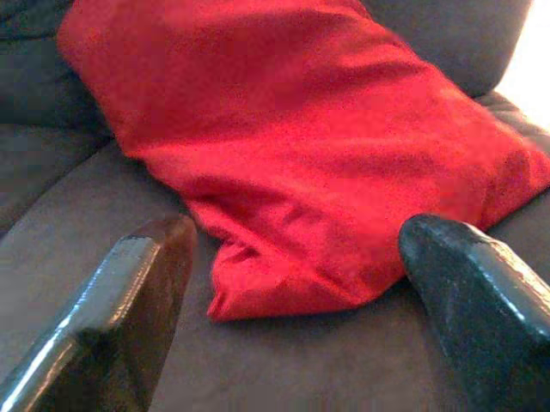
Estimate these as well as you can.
<question>Less than 71 centimeters from the camera: is that where the point at 473,177 is?</question>
<answer>yes</answer>
<question>Less than 19 centimeters from the camera: is that where the point at 229,55 is?</question>
<answer>no</answer>
<question>Less than 4 centimeters from the camera: is that where the point at 163,276 is?</question>
<answer>no</answer>
<question>Less than 50 centimeters from the camera: is that where the point at 253,238 is?</question>
<answer>yes</answer>
<question>Less than 30 centimeters from the camera: is that where the point at 105,79 is?</question>
<answer>no</answer>
